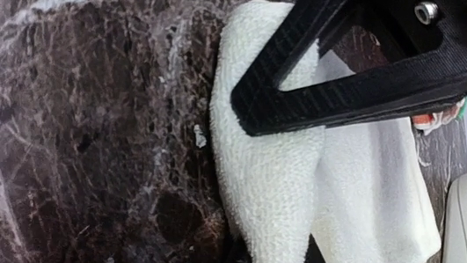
Q: What distance is the cream-white towel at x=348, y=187 from the robot's fingertips?
a. 133 millimeters
b. 92 millimeters
c. 64 millimeters
d. 192 millimeters
A: c.
